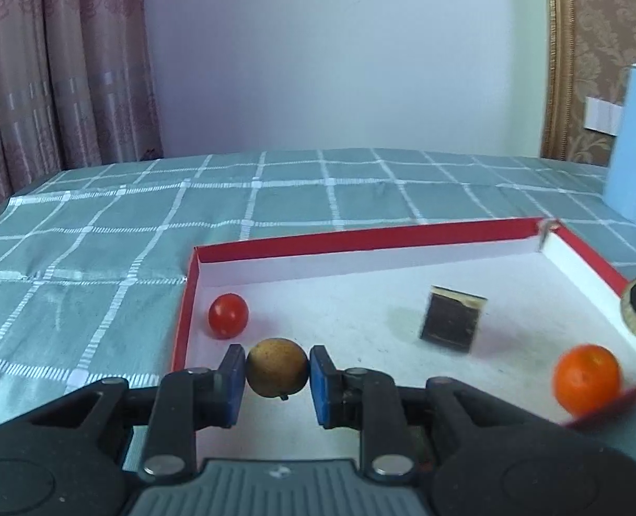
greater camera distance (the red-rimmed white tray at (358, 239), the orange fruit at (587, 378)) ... The red-rimmed white tray
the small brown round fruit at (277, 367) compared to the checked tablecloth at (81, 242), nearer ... The small brown round fruit
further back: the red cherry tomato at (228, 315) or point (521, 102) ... Point (521, 102)
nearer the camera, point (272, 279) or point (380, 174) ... Point (272, 279)
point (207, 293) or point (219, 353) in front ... Point (219, 353)
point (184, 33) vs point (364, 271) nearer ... Point (364, 271)
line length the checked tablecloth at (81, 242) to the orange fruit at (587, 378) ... 453 mm
